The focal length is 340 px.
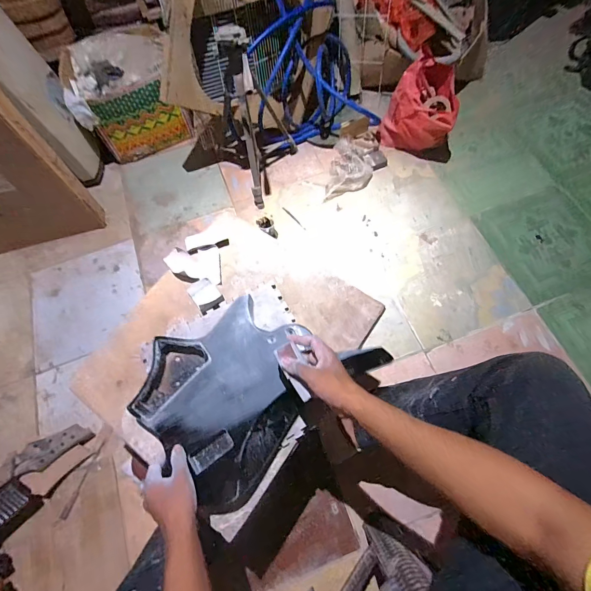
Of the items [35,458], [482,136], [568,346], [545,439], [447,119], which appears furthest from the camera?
[482,136]

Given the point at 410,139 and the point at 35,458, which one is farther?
the point at 410,139

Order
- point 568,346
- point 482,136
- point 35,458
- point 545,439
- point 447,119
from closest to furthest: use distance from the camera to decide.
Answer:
point 545,439 < point 35,458 < point 568,346 < point 447,119 < point 482,136

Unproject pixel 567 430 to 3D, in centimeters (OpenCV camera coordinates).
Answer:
(35.0, 17.4, 43.8)

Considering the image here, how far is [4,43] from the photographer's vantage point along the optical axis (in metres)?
1.004

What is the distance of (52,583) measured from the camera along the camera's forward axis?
0.867 metres

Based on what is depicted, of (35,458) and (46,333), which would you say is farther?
(46,333)

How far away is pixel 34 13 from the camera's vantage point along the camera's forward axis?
3.863 feet

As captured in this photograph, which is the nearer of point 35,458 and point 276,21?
point 35,458

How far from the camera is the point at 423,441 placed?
1.334ft

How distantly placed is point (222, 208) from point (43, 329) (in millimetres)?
757

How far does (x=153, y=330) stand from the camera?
0.707m

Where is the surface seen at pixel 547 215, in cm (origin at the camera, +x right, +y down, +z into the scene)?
(89.4, -28.3, 120.8)

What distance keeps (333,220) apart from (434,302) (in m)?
0.465

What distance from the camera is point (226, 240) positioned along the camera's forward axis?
78.8 centimetres

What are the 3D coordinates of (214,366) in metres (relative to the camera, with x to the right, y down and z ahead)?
(-0.149, 0.130, 0.623)

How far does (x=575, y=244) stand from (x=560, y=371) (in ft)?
3.228

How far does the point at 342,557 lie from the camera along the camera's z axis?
878 mm

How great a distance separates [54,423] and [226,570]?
65.5 cm

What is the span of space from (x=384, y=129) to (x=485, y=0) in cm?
67.0

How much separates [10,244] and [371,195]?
4.374 ft

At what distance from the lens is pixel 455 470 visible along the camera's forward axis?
377 mm

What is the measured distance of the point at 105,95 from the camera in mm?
1171
